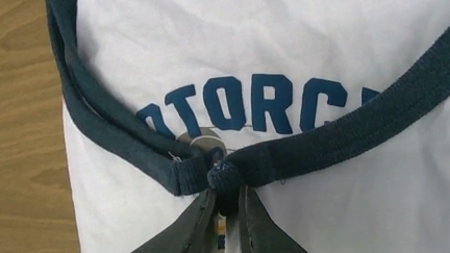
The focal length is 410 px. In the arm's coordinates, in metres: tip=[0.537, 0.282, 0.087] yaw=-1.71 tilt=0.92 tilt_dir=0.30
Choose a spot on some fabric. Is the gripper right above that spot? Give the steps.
Fabric: pixel (359, 52)
Going straight down, the gripper lands at: (235, 194)
Offset right in the image ≈ 0.037 m
Offset up in the image ≈ 0.055 m
Image right, in the arm's axes = (cos(yaw), sin(yaw)) = (cos(-1.71), sin(-1.71)) = (-0.139, -0.990)
Image up, in the arm's axes = (-sin(yaw), cos(yaw)) = (0.990, -0.139)
Move = offset right * image right + offset up * image up = 0.037 * (-0.139, -0.990) + 0.055 * (0.990, -0.139) = (0.049, -0.044) m
Target = tip + move = (0.537, 0.282) + (0.049, -0.044) = (0.586, 0.238) m
Distance to move = sqrt(0.049^2 + (-0.044)^2) = 0.066 m
Lined up (within 0.02 m)? 0.066 >= 0.02, so no
